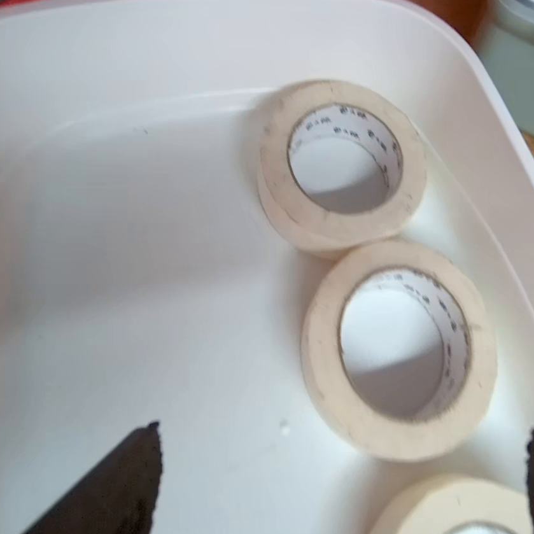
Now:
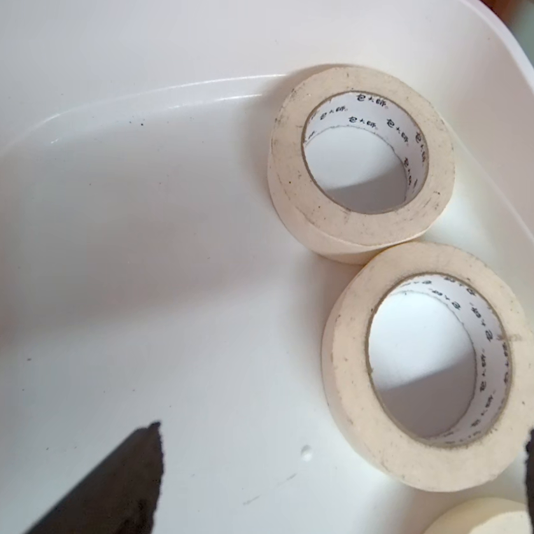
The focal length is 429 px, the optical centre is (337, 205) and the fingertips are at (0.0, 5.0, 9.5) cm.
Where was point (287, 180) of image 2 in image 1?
[273, 183]
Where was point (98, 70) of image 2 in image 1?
[108, 84]
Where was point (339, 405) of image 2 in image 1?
[313, 382]
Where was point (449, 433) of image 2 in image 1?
[414, 413]
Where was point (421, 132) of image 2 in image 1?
[397, 141]
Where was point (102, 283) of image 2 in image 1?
[105, 272]
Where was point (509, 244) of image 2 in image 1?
[473, 244]
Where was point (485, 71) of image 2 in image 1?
[454, 89]
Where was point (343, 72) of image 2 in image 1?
[327, 87]
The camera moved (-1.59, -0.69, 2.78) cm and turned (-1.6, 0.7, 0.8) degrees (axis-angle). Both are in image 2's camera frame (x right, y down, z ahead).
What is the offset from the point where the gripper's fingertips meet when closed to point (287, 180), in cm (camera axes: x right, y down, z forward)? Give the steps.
Same point in image 1: (273, 183)
Lens distortion: small
Without the rotation = (273, 183) rotated by (1.6, -0.7, -0.8) degrees = (267, 172)
Disparity in x = 267 − 287 = -20 px
Pixels from centre = 267 − 337 = -70 px
Depth = (focal length × move right − pixels from centre × move ahead) / disparity = (429 × (-1.59) − (-70) × 2.78) / (-20) = (-682.11 − (-194.6)) / (-20) = -487.51 / (-20) = 24.4 cm
Right of the camera = (x − centre x) × depth / focal length = (287 − 337) × 24.4 / 429 = -2.8 cm
Down from the camera = (y − centre y) × depth / focal length = (180 − 205) × 24.4 / 429 = -1.4 cm
Offset = (right, down, depth) − fingertips = (-2.8, -1.4, 24.4) − (0.0, 5.0, 9.5) = (-2.8, -6.4, 14.9) cm
Between the fingers? no
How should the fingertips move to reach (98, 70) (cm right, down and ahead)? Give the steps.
Same point in image 1: (108, 84)
Lens distortion: small
Without the rotation = (108, 84) rotated by (1.6, -0.7, -0.8) degrees = (98, 73)
Disparity in y = 73 − 70 = 3 px, too small to triangulate
Estimated depth ≈ 24.4 cm
Right of the camera ≈ -13.6 cm
Down from the camera ≈ -7.2 cm
Offset = (right, down, depth) − fingertips = (-13.6, -7.2, 24.4) − (0.0, 5.0, 9.5) = (-13.6, -12.2, 14.9) cm
Between the fingers? no
